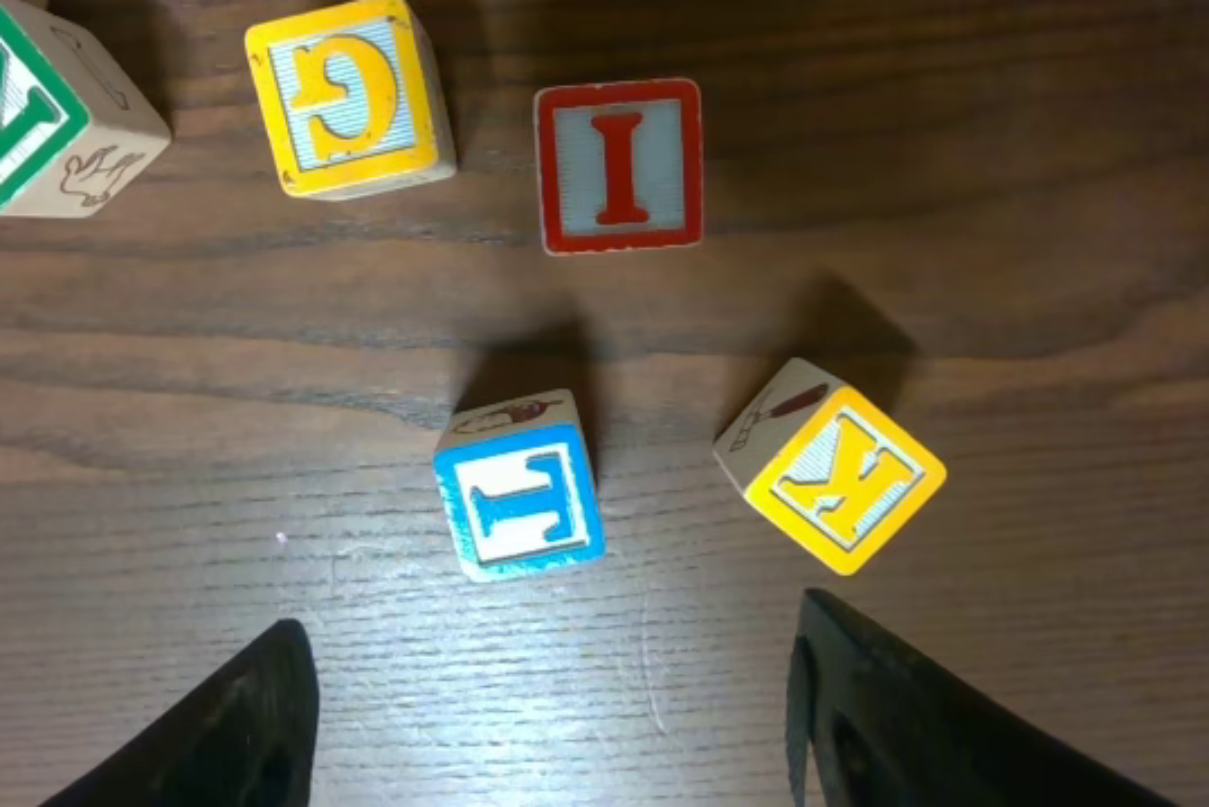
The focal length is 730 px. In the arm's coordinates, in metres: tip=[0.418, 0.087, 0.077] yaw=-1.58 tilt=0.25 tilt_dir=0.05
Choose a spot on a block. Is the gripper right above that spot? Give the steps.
Block: pixel (825, 466)
Spot straight below the gripper: (537, 521)
Error right in the picture ≈ 0.058 m
Error up in the picture ≈ 0.012 m
Picture right, in the arm's axes = (cos(yaw), sin(yaw)) = (cos(-1.58), sin(-1.58)) = (-0.009, -1.000)
Picture up, in the arm's axes = (-sin(yaw), cos(yaw)) = (1.000, -0.009)
Move = error right × picture right + error up × picture up = 0.058 × (-0.009, -1.000) + 0.012 × (1.000, -0.009) = (0.011, -0.058) m
New position = tip + move = (0.418, 0.087) + (0.011, -0.058) = (0.429, 0.029) m
Length of the move = √(0.011² + (-0.058)²) = 0.059 m
Lined up (within 0.02 m)? 0.059 ≥ 0.02, so no
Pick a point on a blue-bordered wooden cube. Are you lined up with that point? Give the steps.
Blue-bordered wooden cube: pixel (511, 457)
Spot straight below the gripper: (537, 521)
Error right in the picture ≈ -0.005 m
Error up in the picture ≈ 0.013 m
Picture right, in the arm's axes = (cos(yaw), sin(yaw)) = (cos(-1.58), sin(-1.58)) = (-0.009, -1.000)
Picture up, in the arm's axes = (-sin(yaw), cos(yaw)) = (1.000, -0.009)
Move = error right × picture right + error up × picture up = -0.005 × (-0.009, -1.000) + 0.013 × (1.000, -0.009) = (0.013, 0.005) m
New position = tip + move = (0.418, 0.087) + (0.013, 0.005) = (0.431, 0.092) m
Length of the move = √(0.013² + 0.005²) = 0.014 m
Lined up (within 0.02 m)? 0.014 < 0.02, so yes
